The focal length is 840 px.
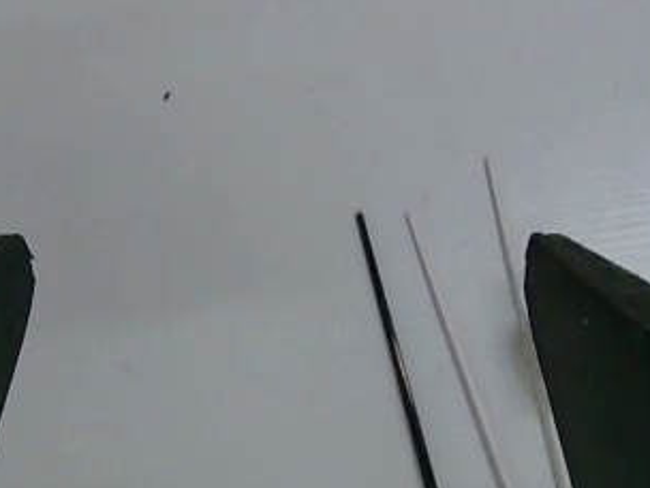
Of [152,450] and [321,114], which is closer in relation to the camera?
[152,450]

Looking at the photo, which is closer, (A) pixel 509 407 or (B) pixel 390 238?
(A) pixel 509 407

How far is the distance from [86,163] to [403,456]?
0.202 metres

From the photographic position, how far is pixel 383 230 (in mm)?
382

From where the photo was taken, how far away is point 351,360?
369 millimetres

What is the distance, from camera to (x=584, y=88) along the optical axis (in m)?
0.388

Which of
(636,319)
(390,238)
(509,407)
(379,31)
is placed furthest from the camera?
(379,31)

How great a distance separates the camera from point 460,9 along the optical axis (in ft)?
1.330

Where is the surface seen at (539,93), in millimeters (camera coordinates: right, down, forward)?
(101, -71, 390)

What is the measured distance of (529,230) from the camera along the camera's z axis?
37.5cm

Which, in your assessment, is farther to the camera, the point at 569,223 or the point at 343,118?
the point at 343,118

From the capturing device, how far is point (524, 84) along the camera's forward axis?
0.392 metres

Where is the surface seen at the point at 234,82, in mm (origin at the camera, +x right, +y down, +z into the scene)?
(-45, -80, 409)

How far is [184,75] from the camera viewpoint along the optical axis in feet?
1.354

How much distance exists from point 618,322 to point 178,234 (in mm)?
303

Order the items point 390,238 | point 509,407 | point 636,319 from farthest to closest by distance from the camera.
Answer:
1. point 390,238
2. point 509,407
3. point 636,319

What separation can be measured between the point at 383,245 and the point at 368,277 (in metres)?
0.016

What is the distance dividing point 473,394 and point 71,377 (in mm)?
178

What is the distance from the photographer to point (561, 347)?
13.4 centimetres

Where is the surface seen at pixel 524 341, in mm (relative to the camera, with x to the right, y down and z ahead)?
(84, 40, 361)

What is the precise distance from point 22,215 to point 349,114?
166 millimetres

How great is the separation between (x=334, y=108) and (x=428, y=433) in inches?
6.07

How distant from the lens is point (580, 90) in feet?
1.274
